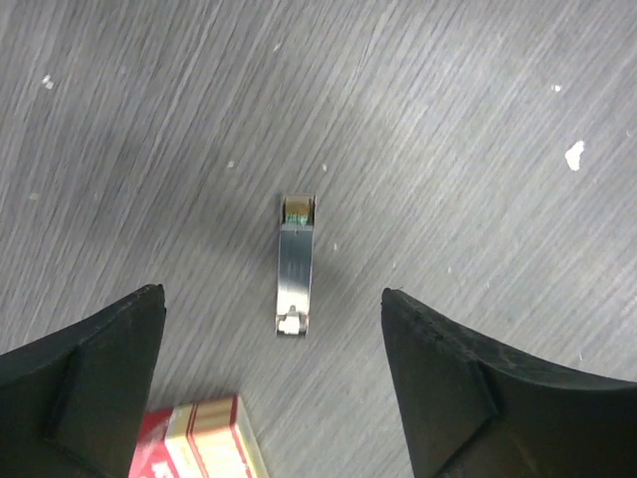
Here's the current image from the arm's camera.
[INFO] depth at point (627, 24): 6.2 inches
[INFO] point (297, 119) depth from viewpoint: 6.2 inches
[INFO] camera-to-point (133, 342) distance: 4.4 inches
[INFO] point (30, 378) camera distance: 2.6 inches
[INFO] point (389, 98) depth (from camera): 6.2 inches
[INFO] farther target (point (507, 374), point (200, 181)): point (200, 181)
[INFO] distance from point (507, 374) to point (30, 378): 3.1 inches
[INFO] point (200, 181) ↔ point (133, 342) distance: 2.8 inches
